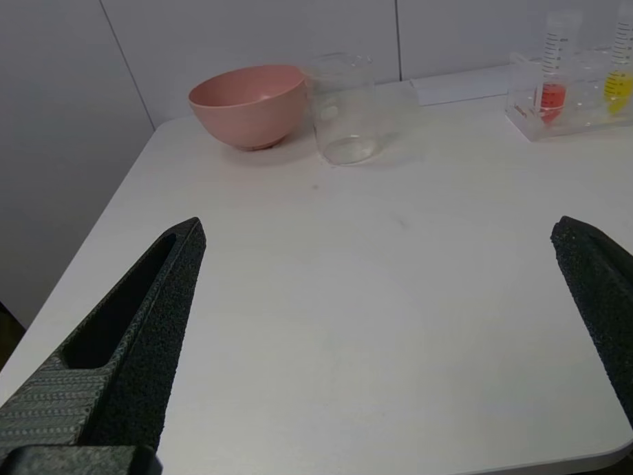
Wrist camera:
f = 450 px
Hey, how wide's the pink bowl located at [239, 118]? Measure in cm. 12.9 centimetres
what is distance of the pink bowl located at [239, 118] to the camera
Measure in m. 0.501 metres
